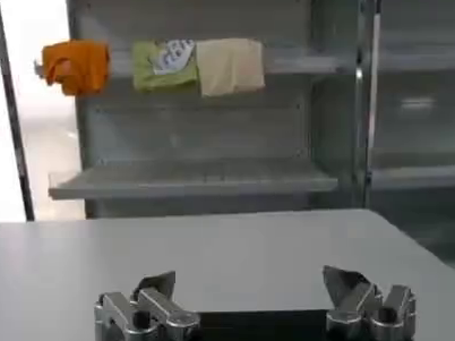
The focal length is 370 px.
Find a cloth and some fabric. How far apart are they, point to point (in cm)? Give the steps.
Cloth: pixel (76, 60), depth ≈ 103.1 cm
Fabric: pixel (164, 60), depth ≈ 105.8 cm
Difference across the image ≈ 24.4 cm
Depth difference = 105.8 - 103.1 = 2.7 cm
Straight-line distance = sqrt(difference across the image^2 + depth difference^2) = sqrt(24.4^2 + 2.7^2) = 24.5 cm
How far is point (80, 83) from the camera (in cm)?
104.2
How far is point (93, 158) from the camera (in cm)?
147.2
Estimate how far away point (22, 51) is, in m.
1.58
